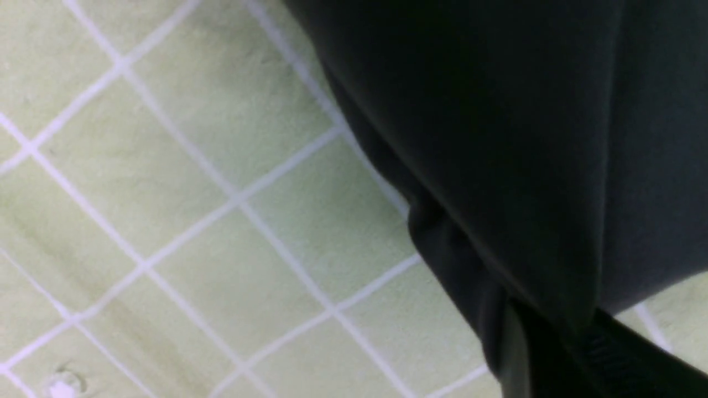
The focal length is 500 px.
What's the z-distance of pixel (208,145) from the camera?
0.141 m.
By what amount is pixel (130,267) deeper than pixel (505,190)?
0.035 m.
Camera distance of pixel (584,360)?
0.087 m.
How far is pixel (229,136) from where the picture was taken?
0.139 m.
From pixel (229,136), how far is pixel (72,261)?
0.066 m.
Measure the straight-line distance from pixel (208,145) to pixel (505,190).
0.081 m.
What depth does the camera see pixel (72,261) at?
0.157 m.
Kindly provide the distance between pixel (469,237) and pixel (130,267).
0.104 m.
